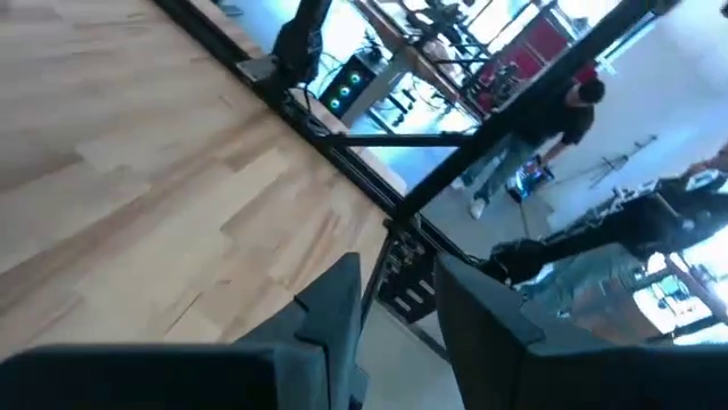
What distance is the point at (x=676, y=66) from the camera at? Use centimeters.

353.0 cm or so.

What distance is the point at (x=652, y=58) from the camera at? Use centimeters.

356.9 cm or so.

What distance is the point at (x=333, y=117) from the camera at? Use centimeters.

86.3 cm or so.

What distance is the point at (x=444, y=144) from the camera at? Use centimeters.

67.3 cm or so.

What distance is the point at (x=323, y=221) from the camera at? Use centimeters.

63.1 cm or so.

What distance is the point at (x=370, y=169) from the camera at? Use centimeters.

81.1 cm or so.

